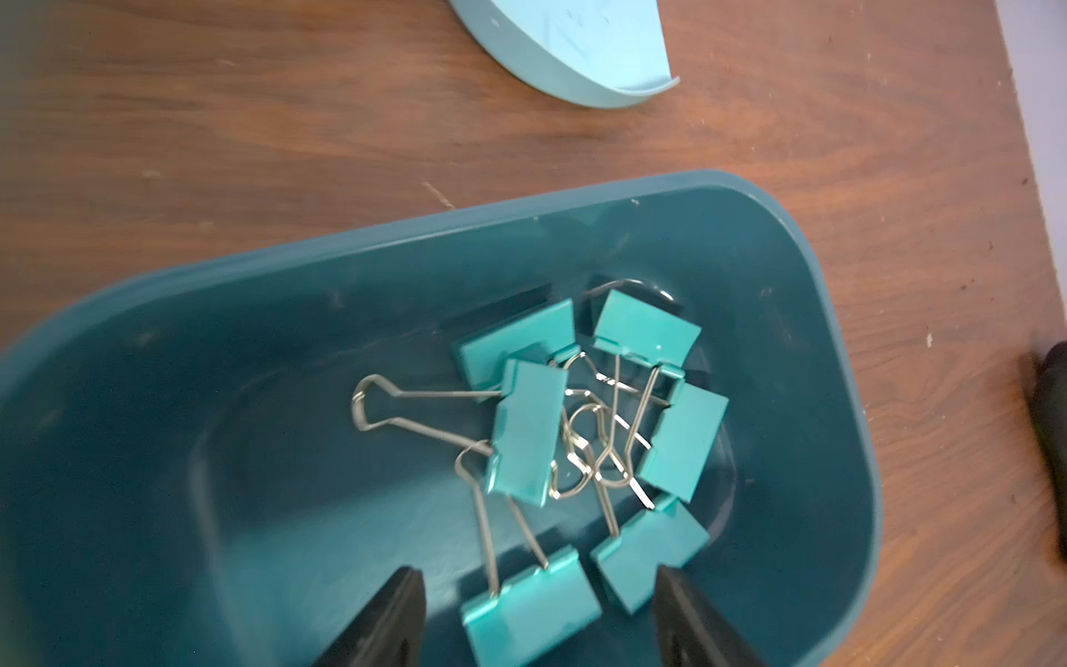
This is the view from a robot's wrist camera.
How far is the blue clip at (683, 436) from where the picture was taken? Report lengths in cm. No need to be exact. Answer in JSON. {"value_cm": 18}
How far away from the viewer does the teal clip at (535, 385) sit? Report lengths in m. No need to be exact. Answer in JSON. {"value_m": 0.15}
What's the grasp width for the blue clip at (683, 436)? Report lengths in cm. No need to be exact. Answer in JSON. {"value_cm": 3}
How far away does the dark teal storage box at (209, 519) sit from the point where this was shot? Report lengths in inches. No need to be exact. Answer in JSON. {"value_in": 5}
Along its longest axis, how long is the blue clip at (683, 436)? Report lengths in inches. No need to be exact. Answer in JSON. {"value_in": 2}
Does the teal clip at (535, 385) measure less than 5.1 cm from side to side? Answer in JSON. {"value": true}
